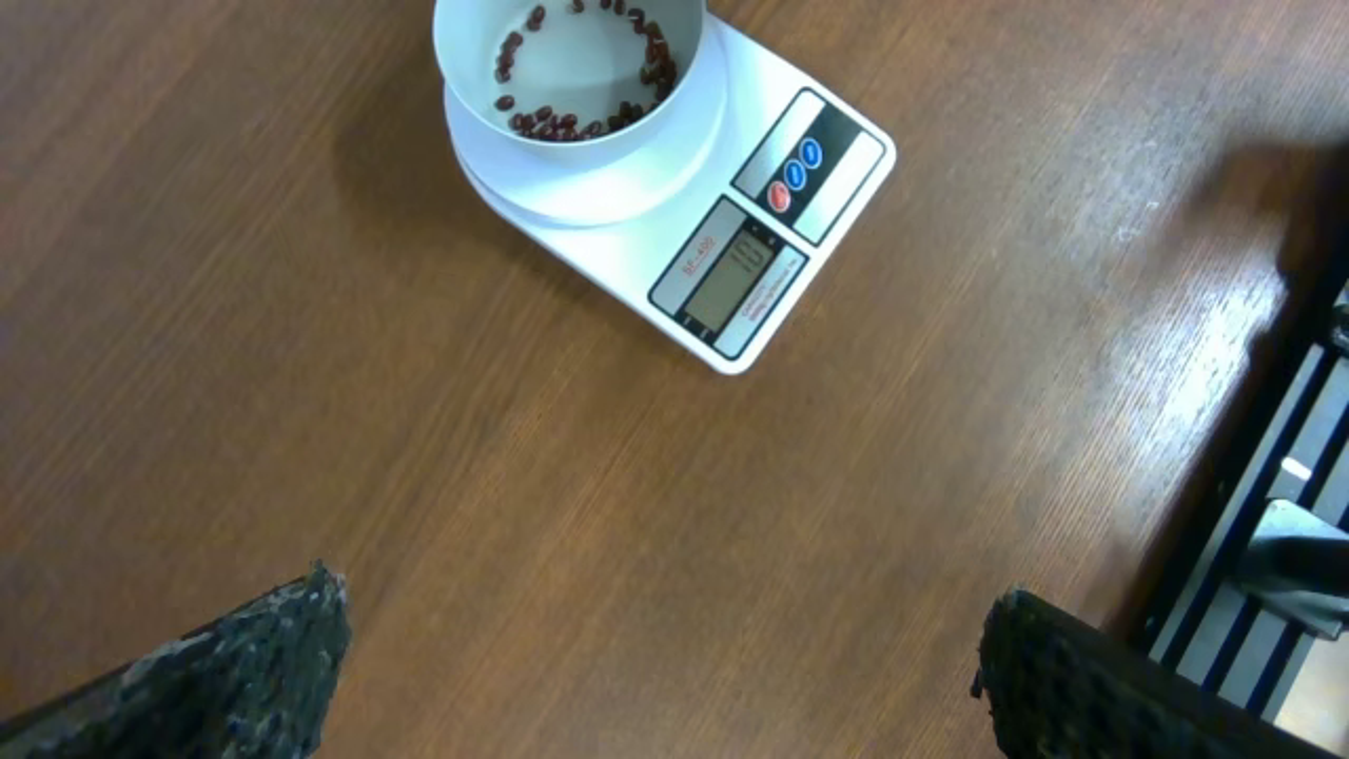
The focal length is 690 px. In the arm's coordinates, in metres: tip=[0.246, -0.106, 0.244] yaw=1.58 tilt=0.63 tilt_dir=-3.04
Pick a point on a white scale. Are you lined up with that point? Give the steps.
White scale: pixel (705, 224)
Going straight down, the gripper lands at: (705, 531)
Error right in the image ≈ 0.000 m
Error up in the image ≈ 0.153 m
Image right, in the arm's axes = (cos(yaw), sin(yaw)) = (cos(1.58), sin(1.58)) = (-0.009, 1.000)
Image up, in the arm's axes = (-sin(yaw), cos(yaw)) = (-1.000, -0.009)
Move = error right × image right + error up × image up = 0.000 × (-0.009, 1.000) + 0.153 × (-1.000, -0.009) = (-0.153, -0.001) m
New position = tip + move = (0.246, -0.106) + (-0.153, -0.001) = (0.093, -0.107) m
Length of the move = √((-0.153)² + (-0.001)²) = 0.153 m
Lined up (within 0.02 m)? 0.153 ≥ 0.02, so no
